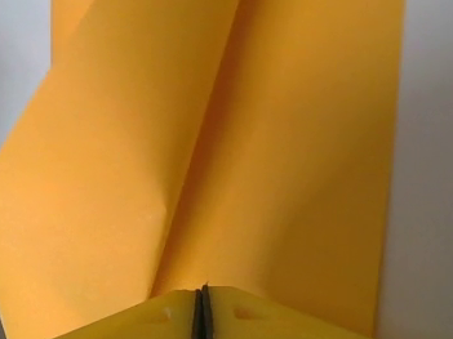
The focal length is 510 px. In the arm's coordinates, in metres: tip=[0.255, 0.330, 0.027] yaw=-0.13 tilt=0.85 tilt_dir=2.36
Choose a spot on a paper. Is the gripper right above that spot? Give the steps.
Paper: pixel (176, 159)
Where the gripper would land: (252, 294)
Offset right in the image ≈ -0.006 m
Offset up in the image ≈ 0.028 m
Image right, in the arm's axes = (cos(yaw), sin(yaw)) = (cos(-0.13), sin(-0.13)) = (0.992, -0.130)
Image up, in the arm's axes = (-sin(yaw), cos(yaw)) = (0.130, 0.992)
Move = offset right * image right + offset up * image up = -0.006 * (0.992, -0.130) + 0.028 * (0.130, 0.992) = (-0.002, 0.029) m
New position = tip + move = (0.255, 0.330) + (-0.002, 0.029) = (0.253, 0.359) m
Length of the move = sqrt((-0.002)^2 + 0.029^2) = 0.029 m
Lined up (within 0.02 m)? 0.029 >= 0.02, so no
